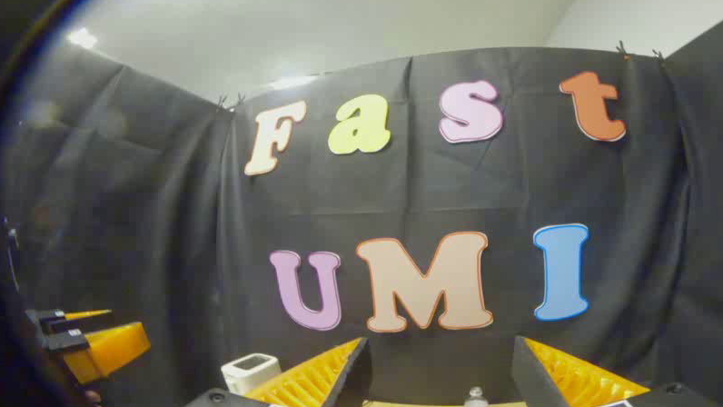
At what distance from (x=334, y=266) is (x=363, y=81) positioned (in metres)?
0.76

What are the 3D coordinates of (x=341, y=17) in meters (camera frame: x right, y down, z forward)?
(-0.276, -1.603, 1.828)

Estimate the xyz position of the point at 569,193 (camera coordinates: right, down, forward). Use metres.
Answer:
(0.566, -0.042, 0.657)

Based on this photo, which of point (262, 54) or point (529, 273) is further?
point (262, 54)

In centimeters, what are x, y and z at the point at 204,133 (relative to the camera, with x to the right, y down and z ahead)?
(-72.1, -35.2, 113.4)

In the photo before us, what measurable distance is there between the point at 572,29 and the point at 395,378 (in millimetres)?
2426

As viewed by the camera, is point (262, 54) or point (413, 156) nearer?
point (413, 156)

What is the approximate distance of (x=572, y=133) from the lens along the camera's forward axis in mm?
684

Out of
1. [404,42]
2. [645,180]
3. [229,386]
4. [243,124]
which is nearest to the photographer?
[645,180]

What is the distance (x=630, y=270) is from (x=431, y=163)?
0.69m

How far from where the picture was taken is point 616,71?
64.9cm

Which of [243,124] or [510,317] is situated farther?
[243,124]

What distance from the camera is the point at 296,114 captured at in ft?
3.61

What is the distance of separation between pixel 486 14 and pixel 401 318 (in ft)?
7.74

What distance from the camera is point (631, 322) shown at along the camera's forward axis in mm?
492

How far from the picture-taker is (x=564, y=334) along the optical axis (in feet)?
1.90

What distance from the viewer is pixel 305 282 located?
2.952 ft

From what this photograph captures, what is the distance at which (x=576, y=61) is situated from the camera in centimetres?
72.7

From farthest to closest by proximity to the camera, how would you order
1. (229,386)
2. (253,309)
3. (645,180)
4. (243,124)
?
1. (243,124)
2. (253,309)
3. (229,386)
4. (645,180)

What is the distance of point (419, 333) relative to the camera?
2.439 feet

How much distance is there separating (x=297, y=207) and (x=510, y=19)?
87.08 inches

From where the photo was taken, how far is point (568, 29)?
4.391 feet

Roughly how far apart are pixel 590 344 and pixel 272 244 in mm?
1077
